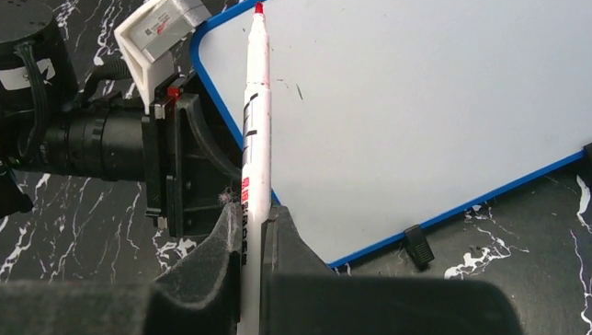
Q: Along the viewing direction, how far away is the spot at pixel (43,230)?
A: 447 millimeters
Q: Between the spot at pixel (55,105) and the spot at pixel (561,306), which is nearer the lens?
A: The spot at pixel (55,105)
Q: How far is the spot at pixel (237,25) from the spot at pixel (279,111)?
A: 63 millimeters
